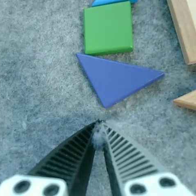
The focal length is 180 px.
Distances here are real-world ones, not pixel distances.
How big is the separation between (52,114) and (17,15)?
0.296ft

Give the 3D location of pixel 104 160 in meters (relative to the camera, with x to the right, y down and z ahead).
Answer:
(0.005, 0.045, 0.132)

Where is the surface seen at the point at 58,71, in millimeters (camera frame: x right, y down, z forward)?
(-31, -21, 146)

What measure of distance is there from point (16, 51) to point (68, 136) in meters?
0.083

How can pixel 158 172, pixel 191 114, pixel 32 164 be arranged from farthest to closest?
pixel 32 164 → pixel 191 114 → pixel 158 172

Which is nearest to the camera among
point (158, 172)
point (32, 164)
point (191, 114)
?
point (158, 172)

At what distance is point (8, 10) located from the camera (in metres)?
0.161

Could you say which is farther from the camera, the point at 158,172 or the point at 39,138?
the point at 39,138

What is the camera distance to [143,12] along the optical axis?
134mm

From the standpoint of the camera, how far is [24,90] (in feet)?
0.496

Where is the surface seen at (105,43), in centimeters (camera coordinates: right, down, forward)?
(0.5, -3.9, 13.0)

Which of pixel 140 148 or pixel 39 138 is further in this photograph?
pixel 39 138

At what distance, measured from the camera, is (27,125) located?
148mm

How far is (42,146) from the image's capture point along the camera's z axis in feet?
0.471

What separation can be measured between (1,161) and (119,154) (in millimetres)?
107

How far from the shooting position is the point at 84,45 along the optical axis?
0.134 metres

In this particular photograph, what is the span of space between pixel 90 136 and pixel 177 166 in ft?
0.200

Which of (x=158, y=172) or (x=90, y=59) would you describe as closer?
(x=158, y=172)

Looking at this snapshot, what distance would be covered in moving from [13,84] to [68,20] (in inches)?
2.69

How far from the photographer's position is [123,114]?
13.1cm

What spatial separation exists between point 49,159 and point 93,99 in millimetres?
58

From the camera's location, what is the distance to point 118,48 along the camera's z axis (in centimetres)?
12.7

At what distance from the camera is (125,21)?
12.8 cm
